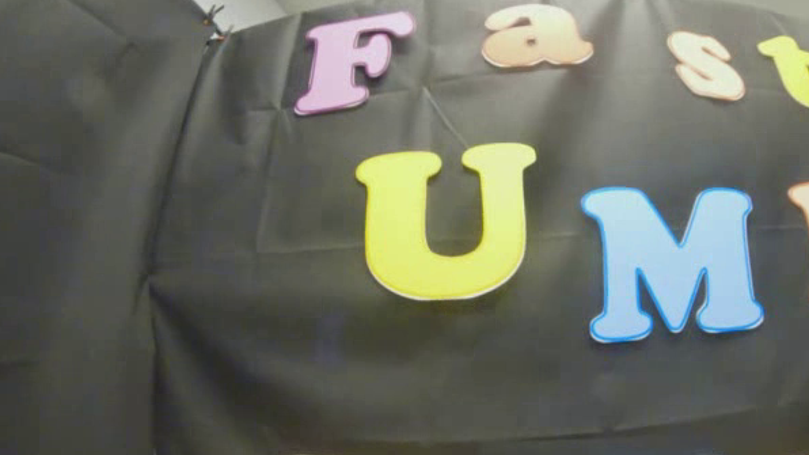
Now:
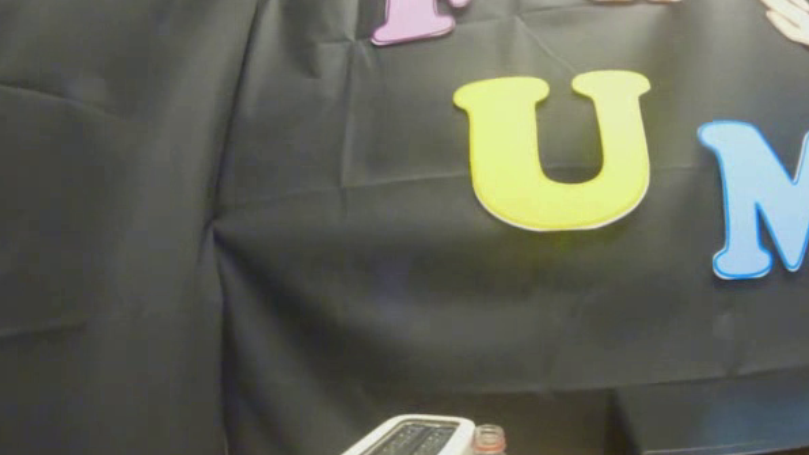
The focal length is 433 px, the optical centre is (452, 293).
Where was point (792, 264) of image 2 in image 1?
[674, 325]
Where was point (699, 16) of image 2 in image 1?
[602, 78]
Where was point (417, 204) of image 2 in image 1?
[320, 271]
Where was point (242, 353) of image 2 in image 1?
[171, 395]
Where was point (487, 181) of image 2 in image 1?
[378, 253]
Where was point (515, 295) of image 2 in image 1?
[399, 355]
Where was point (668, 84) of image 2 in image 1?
[559, 152]
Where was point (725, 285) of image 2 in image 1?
[603, 348]
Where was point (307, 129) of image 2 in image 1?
[232, 196]
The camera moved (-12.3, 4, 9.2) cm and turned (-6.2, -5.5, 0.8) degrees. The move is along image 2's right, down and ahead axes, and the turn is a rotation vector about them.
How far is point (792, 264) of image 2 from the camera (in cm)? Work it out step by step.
Same point in image 1: (674, 325)
Lens distortion: too large to triangulate
Depth ≈ 60.0 cm
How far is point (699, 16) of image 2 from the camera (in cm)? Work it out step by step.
Same point in image 1: (602, 78)
Lens distortion: too large to triangulate
Depth ≈ 64.0 cm
